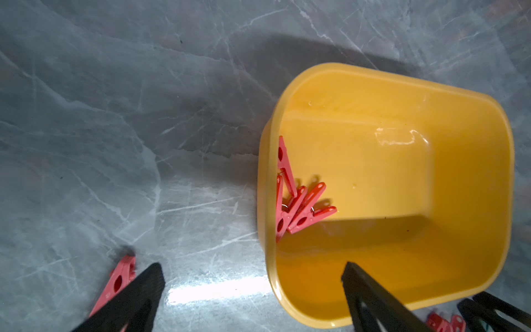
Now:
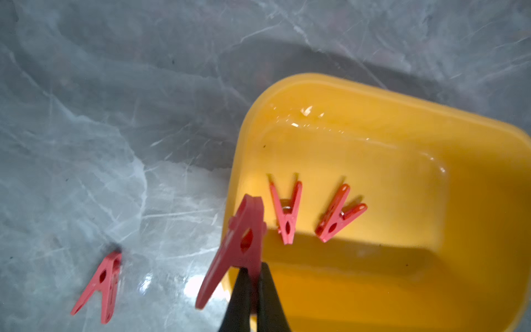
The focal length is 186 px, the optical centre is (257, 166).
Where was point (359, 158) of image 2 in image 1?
[364, 138]
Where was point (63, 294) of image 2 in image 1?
[65, 313]
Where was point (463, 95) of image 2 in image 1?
[439, 80]
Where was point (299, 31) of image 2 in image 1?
[305, 16]
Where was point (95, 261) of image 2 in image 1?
[104, 269]
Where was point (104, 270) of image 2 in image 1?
[120, 277]
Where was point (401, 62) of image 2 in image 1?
[392, 50]
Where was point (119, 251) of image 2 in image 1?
[132, 254]
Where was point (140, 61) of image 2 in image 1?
[143, 39]
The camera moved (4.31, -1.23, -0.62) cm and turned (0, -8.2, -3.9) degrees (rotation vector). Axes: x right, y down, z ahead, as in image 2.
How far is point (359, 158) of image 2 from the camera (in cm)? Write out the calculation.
Match in image 1: (364, 138)
Lens distortion: small
With the camera's turn undone = (364, 138) rotated by (0, 8.2, 3.9) degrees = (405, 144)
Shift in x = 405 - 359 = 46 px
Pixels from centre = 405 - 257 = 148 px
Depth = (focal length * move right - pixels from centre * move ahead) / shift = (186 * 4.31 - 148 * (-0.62)) / 46 = (801.66 - (-91.76)) / 46 = 893.42 / 46 = 19.4 cm
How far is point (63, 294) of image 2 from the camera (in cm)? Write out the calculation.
Match in image 1: (65, 313)
Lens distortion: small, but non-square pixels can throw off triangulation
Estimated depth ≈ 16.3 cm
